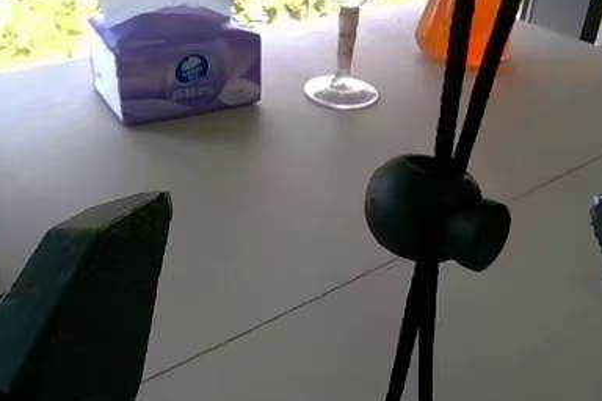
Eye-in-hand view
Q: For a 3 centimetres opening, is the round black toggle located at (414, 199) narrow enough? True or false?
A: True.
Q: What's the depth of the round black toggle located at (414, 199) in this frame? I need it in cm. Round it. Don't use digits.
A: Ten centimetres.
